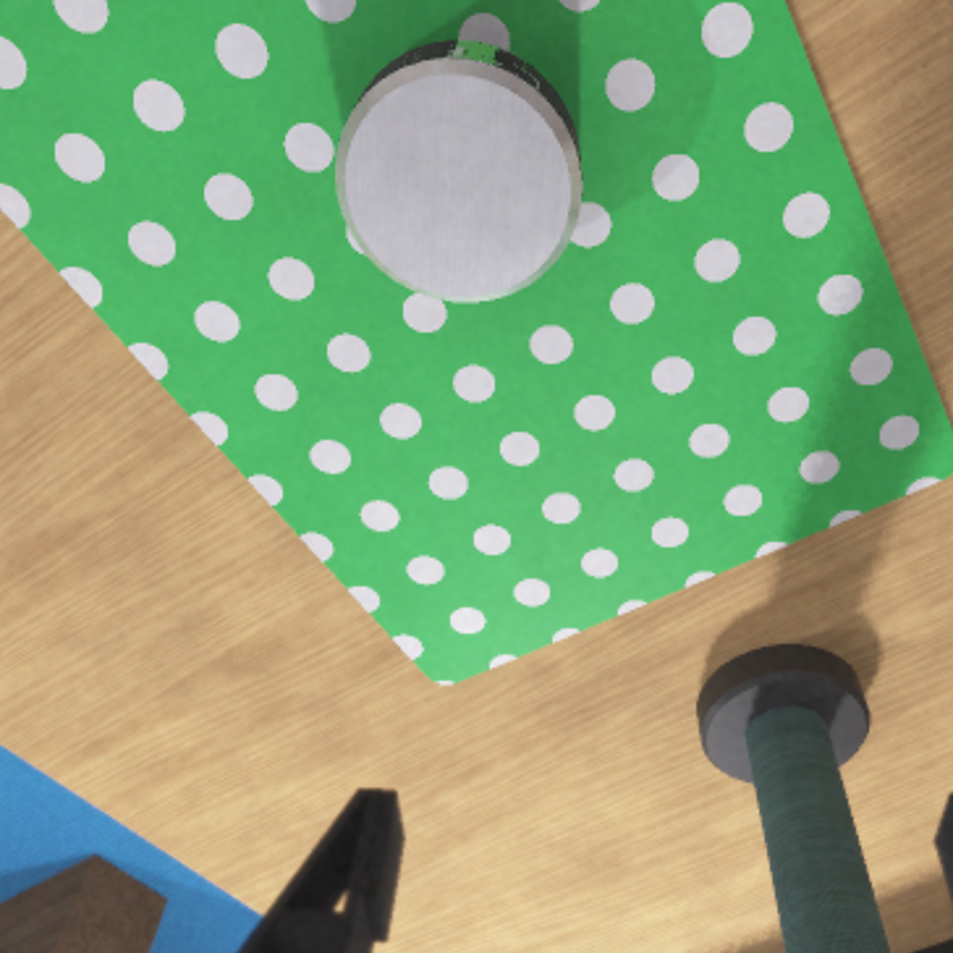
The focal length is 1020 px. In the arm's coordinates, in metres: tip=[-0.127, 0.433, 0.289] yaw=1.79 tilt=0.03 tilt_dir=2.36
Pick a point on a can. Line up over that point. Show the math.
Can: pixel (459, 171)
Going straight down, the gripper lands at: (595, 124)
Offset right in the image ≈ -0.047 m
Offset up in the image ≈ -0.006 m
Image right, in the arm's axes = (cos(yaw), sin(yaw)) = (cos(1.79), sin(1.79)) = (-0.217, 0.976)
Image up, in the arm's axes = (-sin(yaw), cos(yaw)) = (-0.976, -0.217)
Move = offset right × image right + offset up × image up = -0.047 × (-0.217, 0.976) + (-0.006) × (-0.976, -0.217) = (0.016, -0.045) m
New position = tip + move = (-0.127, 0.433) + (0.016, -0.045) = (-0.111, 0.388) m
Distance to move = √(0.016² + (-0.045)²) = 0.048 m
Lined up before moving (within 0.02 m)? 0.048 ≥ 0.02, so no
